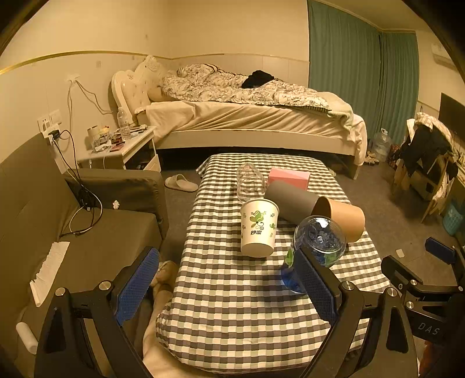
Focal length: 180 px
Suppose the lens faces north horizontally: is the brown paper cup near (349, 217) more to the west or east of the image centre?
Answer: east
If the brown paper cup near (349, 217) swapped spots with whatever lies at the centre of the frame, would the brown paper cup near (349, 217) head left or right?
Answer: left
